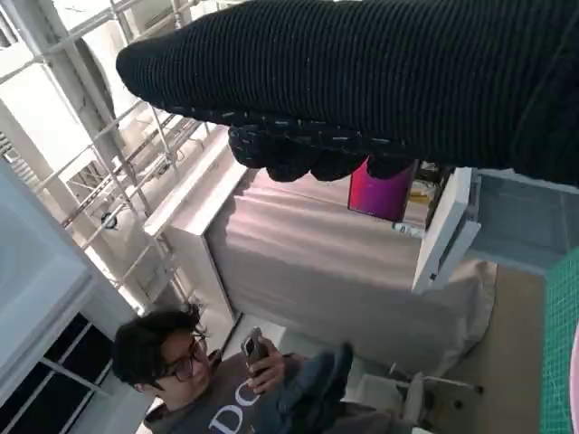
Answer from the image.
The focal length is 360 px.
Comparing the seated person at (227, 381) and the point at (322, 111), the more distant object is the seated person at (227, 381).
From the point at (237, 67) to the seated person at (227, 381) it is 33.9 in.
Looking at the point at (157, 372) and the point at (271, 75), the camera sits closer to the point at (271, 75).
